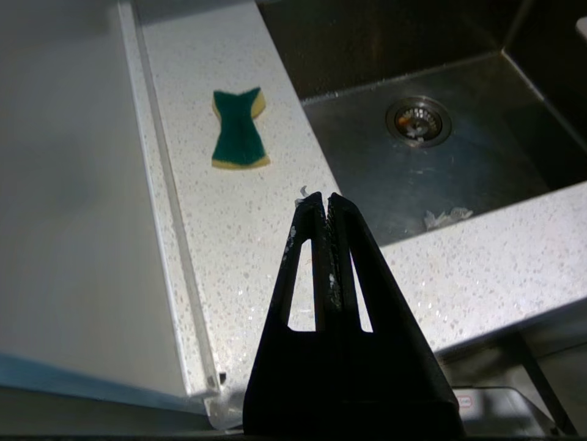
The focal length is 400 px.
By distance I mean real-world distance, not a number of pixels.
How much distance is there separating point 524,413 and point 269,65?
83.7 centimetres

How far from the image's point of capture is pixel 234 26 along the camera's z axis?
20.52 inches

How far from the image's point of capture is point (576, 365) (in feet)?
2.858

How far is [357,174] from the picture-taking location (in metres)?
0.595

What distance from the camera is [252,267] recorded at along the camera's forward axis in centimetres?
35.5

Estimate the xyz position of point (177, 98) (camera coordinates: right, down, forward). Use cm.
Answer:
(-13.6, -14.2, 46.2)

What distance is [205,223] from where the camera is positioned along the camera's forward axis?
1.243 ft

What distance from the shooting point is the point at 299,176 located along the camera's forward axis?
401mm

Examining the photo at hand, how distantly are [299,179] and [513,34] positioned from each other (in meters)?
0.547

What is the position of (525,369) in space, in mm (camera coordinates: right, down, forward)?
(612, 392, 1038)

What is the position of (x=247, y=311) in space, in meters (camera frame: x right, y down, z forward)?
(-0.039, 0.077, 0.335)

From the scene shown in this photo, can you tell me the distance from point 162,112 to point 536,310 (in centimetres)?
42.2

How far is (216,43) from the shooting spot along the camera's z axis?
0.506 meters

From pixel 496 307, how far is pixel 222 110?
33.2 cm

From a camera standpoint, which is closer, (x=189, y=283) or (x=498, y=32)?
(x=189, y=283)

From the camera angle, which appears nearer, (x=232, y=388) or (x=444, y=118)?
(x=232, y=388)

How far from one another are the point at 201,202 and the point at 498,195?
0.417 metres

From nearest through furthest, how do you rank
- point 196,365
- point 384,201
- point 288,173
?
point 196,365, point 288,173, point 384,201

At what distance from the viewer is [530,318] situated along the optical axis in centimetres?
32.6

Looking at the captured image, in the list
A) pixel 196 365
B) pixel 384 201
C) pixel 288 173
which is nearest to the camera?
pixel 196 365

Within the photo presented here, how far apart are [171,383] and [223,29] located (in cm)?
44.4

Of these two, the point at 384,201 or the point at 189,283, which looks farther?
the point at 384,201

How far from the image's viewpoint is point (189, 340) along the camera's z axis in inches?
11.97
